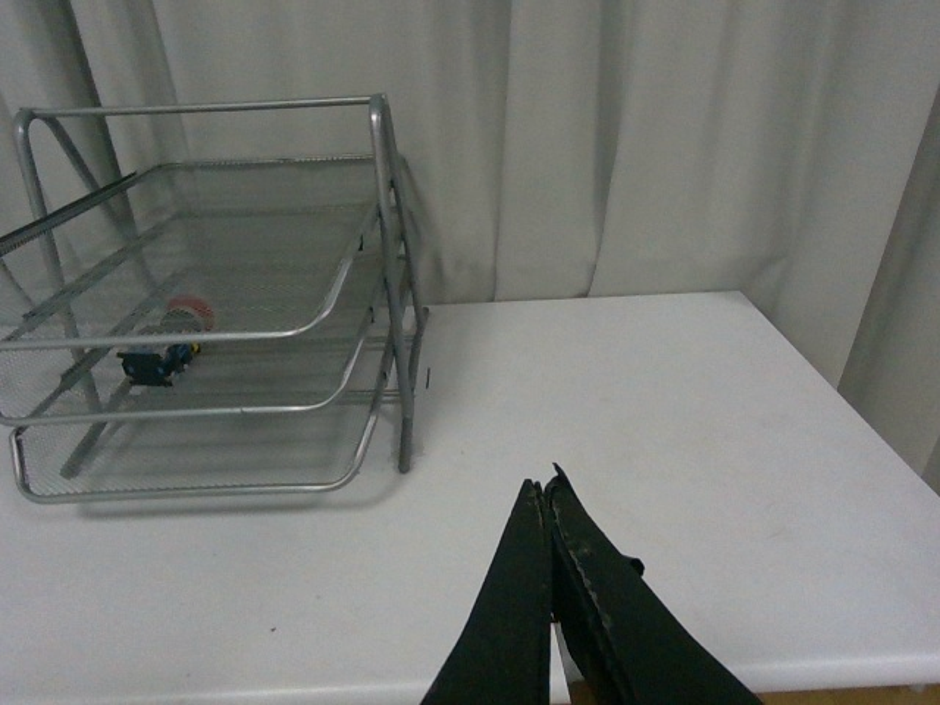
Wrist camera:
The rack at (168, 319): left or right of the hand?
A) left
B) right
A
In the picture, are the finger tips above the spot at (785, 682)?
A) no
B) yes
B
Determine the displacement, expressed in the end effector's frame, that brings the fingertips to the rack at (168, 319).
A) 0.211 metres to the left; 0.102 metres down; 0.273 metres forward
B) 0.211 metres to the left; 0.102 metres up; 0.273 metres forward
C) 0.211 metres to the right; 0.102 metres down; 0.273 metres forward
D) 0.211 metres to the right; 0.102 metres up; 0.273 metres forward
A
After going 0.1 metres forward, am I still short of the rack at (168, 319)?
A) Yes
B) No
A
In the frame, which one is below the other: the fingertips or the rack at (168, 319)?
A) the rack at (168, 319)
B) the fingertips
B
